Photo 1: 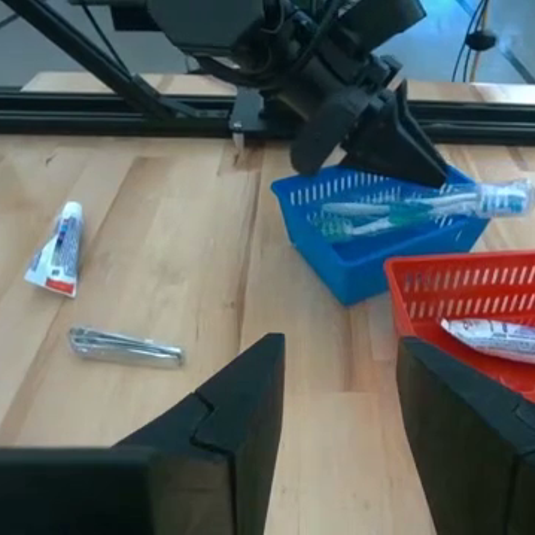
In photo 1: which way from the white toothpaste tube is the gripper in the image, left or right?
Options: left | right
left
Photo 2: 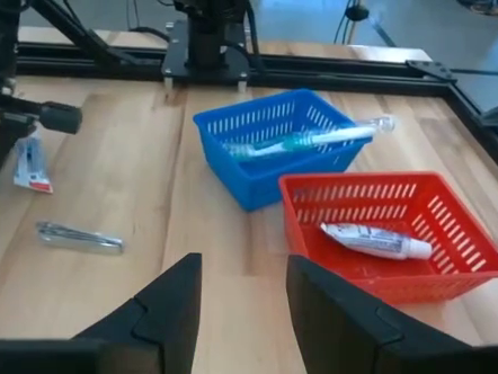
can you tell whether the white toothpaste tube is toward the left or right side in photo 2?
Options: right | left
right
